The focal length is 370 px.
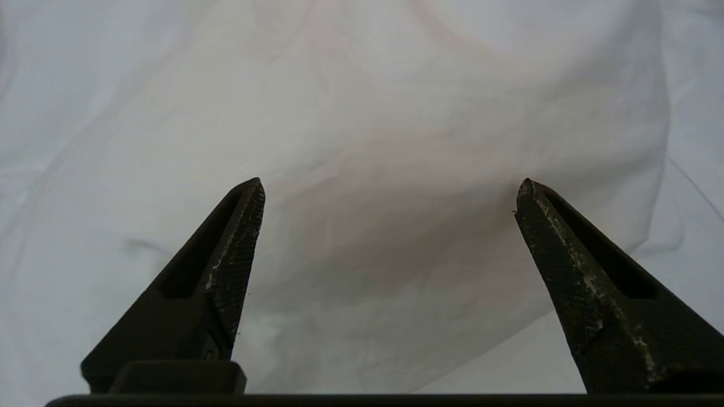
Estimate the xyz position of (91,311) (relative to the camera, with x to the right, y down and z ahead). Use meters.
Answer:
(-0.134, 0.053, 0.180)

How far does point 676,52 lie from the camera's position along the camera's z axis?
0.675 ft

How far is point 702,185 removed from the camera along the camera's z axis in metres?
0.194

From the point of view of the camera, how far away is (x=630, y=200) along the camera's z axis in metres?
0.193

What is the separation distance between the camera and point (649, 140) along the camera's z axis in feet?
0.612

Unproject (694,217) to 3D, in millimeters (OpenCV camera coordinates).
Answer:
(175, 7, 192)

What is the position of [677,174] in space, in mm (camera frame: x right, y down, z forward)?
(171, -16, 197)

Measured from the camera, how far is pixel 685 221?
193 millimetres

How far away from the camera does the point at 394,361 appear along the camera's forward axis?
0.191 m

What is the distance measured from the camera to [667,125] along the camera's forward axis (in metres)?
0.195

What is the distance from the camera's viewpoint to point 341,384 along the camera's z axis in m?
0.193

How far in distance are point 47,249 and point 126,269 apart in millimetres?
60

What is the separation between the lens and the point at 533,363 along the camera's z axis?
8.03 inches
